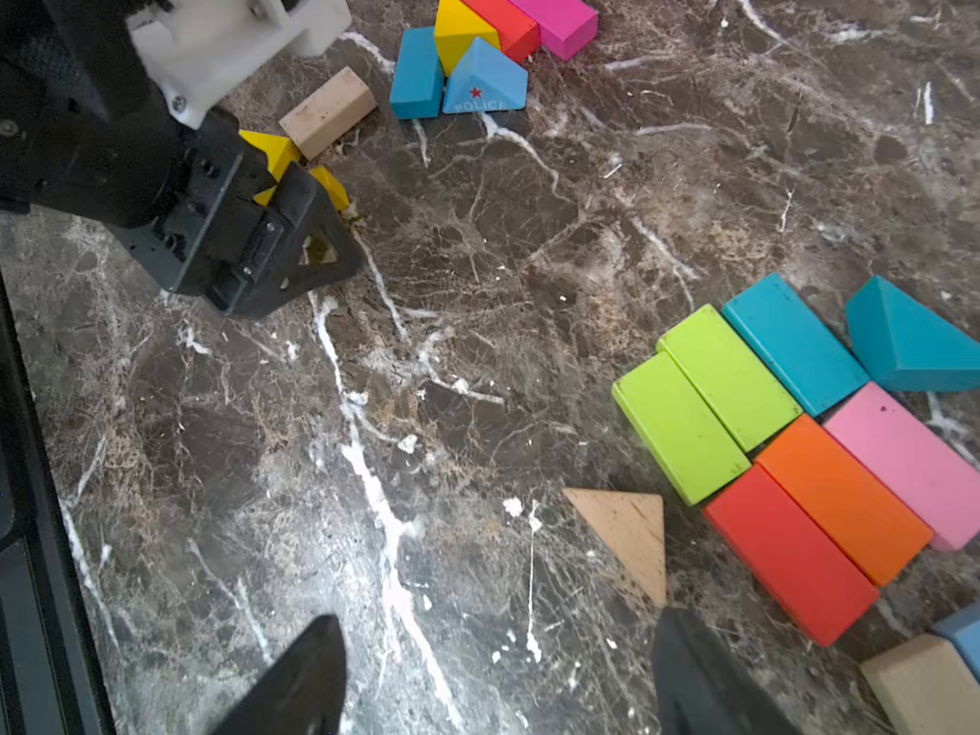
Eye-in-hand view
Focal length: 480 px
Straight-line distance, gripper fingertips to the teal wedge at [915, 344]?
Answer:
0.200 m
Straight-line distance, gripper fingertips to the bare wood wedge at [627, 540]?
Answer:
0.108 m
